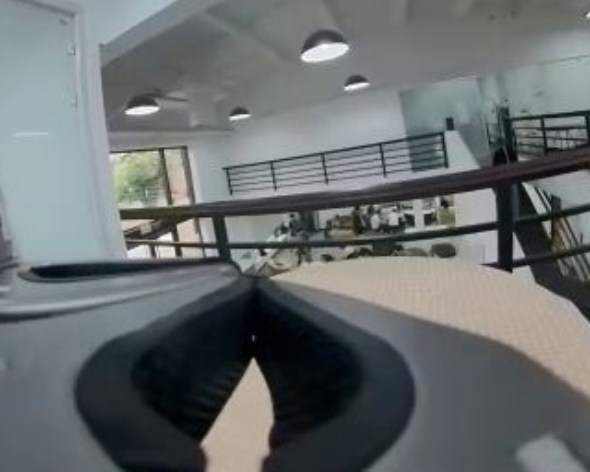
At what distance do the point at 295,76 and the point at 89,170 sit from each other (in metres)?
6.701

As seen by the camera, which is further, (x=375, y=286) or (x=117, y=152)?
(x=117, y=152)

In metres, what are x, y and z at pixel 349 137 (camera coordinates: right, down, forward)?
(1.595, -2.690, 7.440)

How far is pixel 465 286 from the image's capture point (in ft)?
2.667

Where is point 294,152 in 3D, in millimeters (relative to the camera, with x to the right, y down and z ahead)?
(6, -2455, 7982)

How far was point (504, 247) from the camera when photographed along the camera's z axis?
111.8 centimetres

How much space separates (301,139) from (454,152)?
4.153 metres

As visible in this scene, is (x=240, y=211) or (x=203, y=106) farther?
(x=203, y=106)

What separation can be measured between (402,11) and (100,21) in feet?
20.461

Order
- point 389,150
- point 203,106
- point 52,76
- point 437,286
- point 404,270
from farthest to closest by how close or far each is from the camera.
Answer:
point 389,150 > point 203,106 > point 52,76 > point 404,270 > point 437,286

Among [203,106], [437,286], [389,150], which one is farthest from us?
[389,150]

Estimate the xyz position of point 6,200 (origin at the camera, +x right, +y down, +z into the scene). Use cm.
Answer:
(-159.8, -6.1, 108.5)

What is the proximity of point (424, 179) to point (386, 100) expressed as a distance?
688.6cm

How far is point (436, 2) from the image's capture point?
4325 mm

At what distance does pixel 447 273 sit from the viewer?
912 millimetres

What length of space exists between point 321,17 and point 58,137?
17.385 ft

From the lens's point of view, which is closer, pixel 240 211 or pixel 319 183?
pixel 240 211

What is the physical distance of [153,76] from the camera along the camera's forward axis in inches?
179.44

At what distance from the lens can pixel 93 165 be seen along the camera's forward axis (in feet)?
4.975

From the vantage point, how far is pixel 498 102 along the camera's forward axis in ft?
20.575

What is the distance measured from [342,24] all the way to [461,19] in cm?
330.8

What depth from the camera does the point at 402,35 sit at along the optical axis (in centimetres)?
564.4

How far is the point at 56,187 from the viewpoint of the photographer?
1.358m
